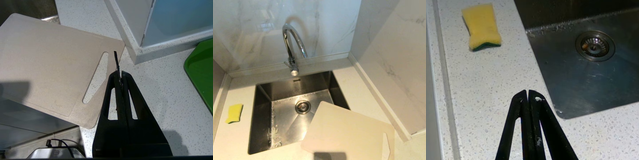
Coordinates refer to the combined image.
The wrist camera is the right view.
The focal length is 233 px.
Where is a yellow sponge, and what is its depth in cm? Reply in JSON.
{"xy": [481, 25], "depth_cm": 41.6}
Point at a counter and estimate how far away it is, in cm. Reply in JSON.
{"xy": [481, 80], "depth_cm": 38.1}
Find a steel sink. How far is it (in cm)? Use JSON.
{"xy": [602, 73], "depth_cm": 65.1}
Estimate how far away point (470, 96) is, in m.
0.366
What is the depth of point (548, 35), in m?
0.713
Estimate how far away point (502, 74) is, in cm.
38.6
